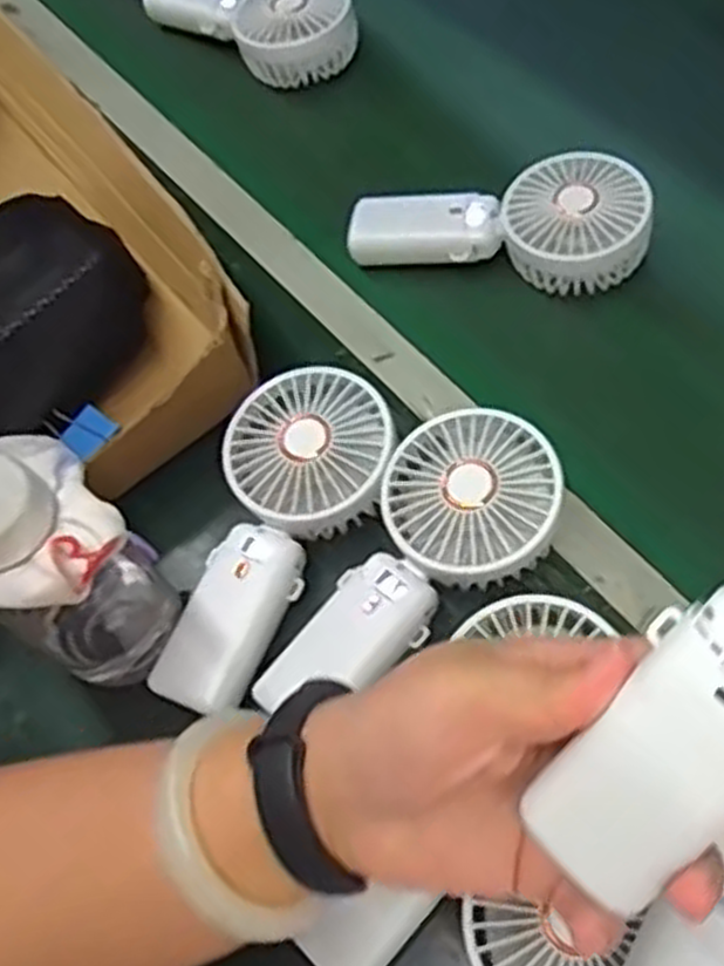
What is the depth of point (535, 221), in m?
0.55
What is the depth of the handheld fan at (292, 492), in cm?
48.4
